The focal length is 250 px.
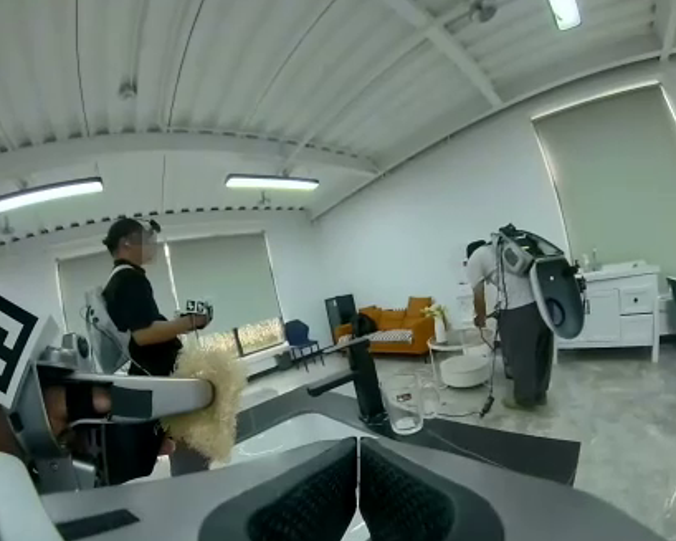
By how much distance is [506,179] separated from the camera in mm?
2472

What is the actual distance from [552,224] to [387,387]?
285.5 cm

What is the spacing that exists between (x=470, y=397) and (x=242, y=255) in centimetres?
414.0

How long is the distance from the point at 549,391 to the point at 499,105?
2.84 meters

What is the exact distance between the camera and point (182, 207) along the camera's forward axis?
12.042ft

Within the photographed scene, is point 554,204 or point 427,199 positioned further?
point 427,199

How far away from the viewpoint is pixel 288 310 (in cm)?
462.3

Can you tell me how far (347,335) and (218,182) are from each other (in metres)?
2.95

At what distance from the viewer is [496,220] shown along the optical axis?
259.3 cm

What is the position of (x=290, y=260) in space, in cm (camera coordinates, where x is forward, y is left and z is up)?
(483.5, 91.8, 20.0)

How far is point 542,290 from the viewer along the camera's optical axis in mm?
1066

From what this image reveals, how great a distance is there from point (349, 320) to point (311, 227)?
2.07 m

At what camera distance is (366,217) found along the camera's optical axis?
414.1cm

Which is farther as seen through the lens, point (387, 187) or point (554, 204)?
point (387, 187)

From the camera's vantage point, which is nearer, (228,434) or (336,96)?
(228,434)

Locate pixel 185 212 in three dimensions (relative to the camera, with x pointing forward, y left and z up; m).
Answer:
(3.909, 2.502, 1.022)

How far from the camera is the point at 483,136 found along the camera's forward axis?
261.3cm

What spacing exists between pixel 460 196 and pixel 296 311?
337.0 centimetres

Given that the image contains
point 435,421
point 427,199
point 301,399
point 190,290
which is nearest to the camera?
point 435,421

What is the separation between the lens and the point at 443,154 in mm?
3033

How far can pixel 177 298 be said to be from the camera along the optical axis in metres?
3.72

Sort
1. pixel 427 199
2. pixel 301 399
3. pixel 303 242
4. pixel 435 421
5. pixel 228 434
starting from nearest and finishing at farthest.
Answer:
pixel 228 434 < pixel 435 421 < pixel 301 399 < pixel 427 199 < pixel 303 242

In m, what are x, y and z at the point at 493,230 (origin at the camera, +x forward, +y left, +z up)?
(2.626, -1.778, 0.519)
